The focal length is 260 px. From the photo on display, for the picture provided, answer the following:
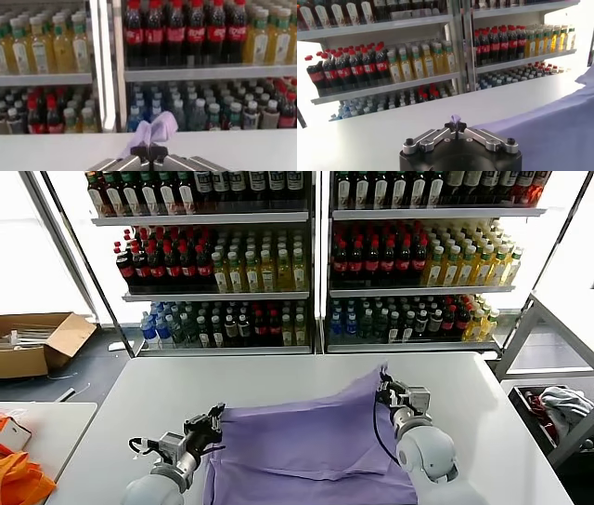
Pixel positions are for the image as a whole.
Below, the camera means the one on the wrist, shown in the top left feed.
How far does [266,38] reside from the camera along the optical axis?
0.90 meters

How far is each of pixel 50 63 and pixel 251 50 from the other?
717mm

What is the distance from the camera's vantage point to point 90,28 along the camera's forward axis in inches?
30.20

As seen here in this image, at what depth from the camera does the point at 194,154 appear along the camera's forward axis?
1.193 ft

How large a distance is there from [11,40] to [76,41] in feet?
0.80

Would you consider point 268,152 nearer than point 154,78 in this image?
Yes

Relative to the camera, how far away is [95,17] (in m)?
0.75

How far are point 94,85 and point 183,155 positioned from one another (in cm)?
52.9

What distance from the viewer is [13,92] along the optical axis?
3.769 ft

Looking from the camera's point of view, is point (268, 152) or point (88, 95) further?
point (88, 95)

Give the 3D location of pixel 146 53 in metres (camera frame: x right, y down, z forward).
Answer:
(-0.008, -0.113, 0.935)

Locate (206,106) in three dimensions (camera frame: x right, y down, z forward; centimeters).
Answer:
(22.3, 8.1, 102.0)

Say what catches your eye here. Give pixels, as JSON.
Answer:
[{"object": "shirt", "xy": [153, 129]}]

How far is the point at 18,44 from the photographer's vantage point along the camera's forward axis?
899 millimetres

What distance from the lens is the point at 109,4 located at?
30.18 inches

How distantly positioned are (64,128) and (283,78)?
3.069 ft

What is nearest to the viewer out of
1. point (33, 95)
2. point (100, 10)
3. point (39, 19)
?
point (100, 10)

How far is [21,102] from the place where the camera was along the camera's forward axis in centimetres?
105.2
